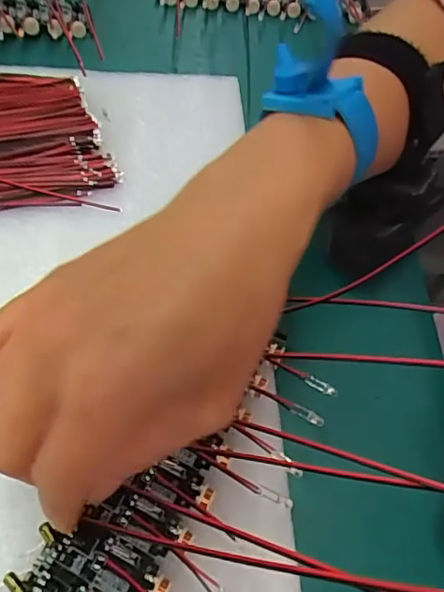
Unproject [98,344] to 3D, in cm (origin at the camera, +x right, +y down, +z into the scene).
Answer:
(-3.1, 1.2, 13.3)

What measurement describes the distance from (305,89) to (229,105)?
138 millimetres

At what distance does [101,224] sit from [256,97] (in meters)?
0.194

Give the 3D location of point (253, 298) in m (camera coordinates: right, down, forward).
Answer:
(0.009, 0.001, 0.150)

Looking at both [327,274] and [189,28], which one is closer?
[327,274]

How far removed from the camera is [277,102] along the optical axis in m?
0.197

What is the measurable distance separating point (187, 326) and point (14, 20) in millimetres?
315

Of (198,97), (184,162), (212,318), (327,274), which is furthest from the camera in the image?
(198,97)

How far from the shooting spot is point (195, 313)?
0.140m

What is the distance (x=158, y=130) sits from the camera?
301mm

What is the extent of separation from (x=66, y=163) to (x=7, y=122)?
42mm

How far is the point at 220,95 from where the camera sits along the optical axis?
1.060ft

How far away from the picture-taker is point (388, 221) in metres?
0.245

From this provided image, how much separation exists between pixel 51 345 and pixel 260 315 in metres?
0.058

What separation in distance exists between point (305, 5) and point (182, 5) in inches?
3.90

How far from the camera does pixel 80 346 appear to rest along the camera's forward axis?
0.134 m

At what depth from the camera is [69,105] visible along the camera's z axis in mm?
283

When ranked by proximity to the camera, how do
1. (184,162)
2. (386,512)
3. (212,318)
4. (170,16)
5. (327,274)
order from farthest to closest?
(170,16) > (184,162) > (327,274) > (386,512) > (212,318)

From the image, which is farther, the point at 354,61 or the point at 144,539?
the point at 354,61

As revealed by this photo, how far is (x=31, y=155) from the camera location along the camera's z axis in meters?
0.269

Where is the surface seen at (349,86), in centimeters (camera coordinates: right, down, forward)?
(4.7, -7.7, 19.4)

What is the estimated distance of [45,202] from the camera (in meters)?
0.259
